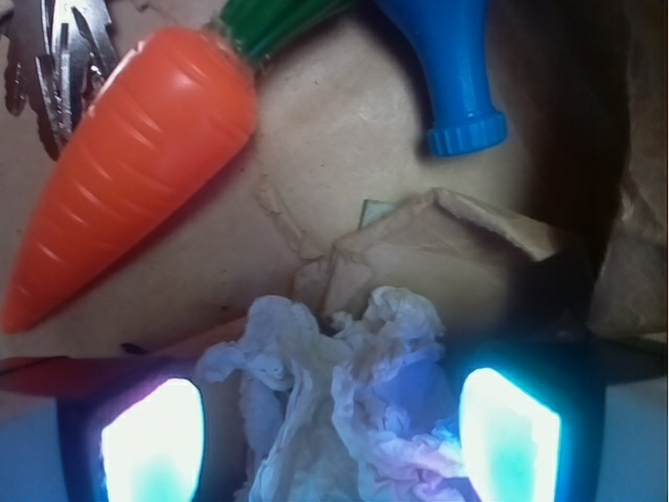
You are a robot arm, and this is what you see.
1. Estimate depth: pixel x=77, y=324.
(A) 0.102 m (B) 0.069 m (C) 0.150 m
A
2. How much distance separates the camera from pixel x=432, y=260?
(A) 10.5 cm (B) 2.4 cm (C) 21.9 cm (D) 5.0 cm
A
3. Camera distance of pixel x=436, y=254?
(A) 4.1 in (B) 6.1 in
A
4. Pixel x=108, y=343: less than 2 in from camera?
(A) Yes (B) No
B
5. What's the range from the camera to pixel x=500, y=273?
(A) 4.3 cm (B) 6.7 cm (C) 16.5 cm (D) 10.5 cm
D
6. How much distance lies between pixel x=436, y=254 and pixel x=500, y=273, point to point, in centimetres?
2.1 cm
